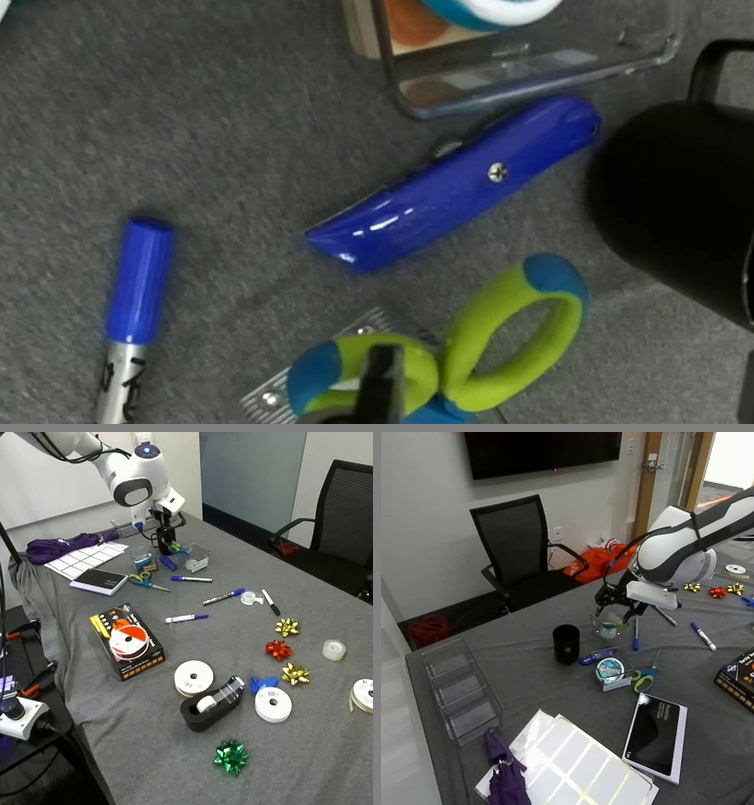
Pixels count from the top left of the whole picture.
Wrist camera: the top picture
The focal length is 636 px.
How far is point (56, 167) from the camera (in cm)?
21.5
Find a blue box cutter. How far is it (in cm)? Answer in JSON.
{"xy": [461, 192], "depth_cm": 26.6}
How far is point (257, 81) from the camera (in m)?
0.230
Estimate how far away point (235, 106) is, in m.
0.230
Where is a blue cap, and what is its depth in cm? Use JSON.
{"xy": [141, 283], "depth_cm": 22.7}
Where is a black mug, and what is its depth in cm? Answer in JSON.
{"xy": [687, 187], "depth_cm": 25.0}
